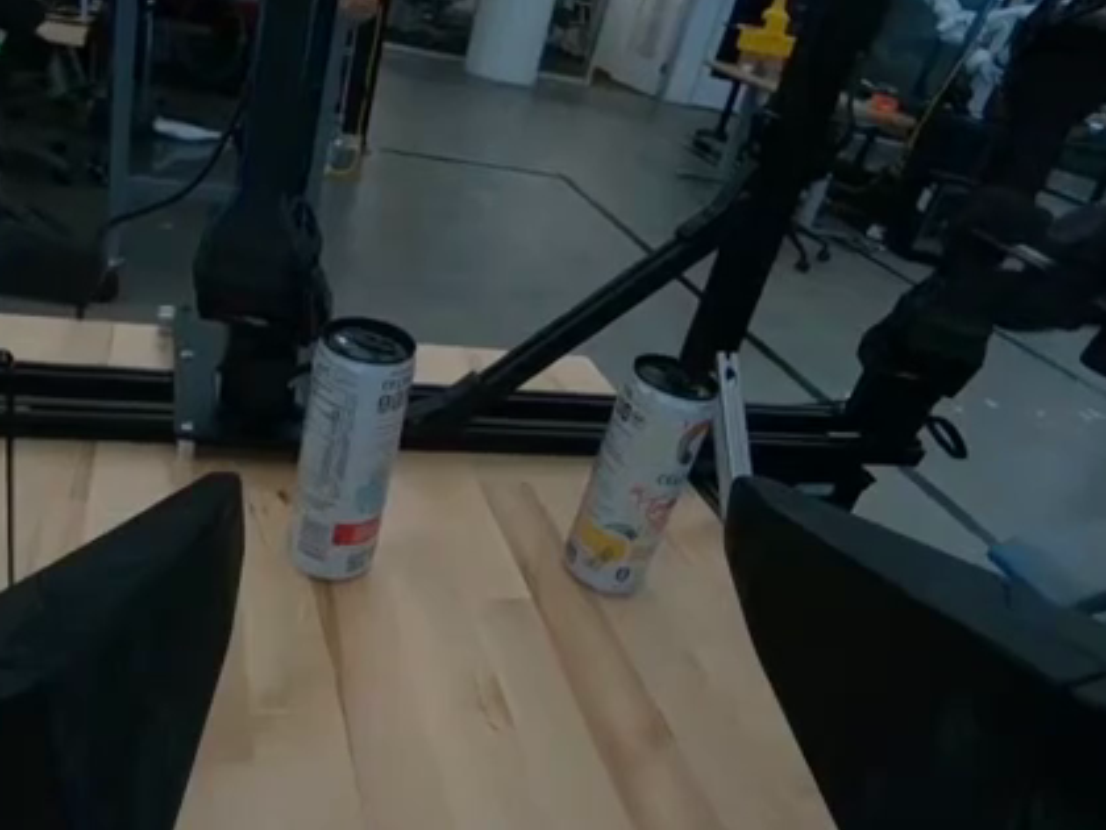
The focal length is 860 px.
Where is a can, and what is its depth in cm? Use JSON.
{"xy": [367, 351], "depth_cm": 46.9}
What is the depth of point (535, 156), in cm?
505.0
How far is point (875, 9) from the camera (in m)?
0.58
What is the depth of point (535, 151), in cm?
511.7
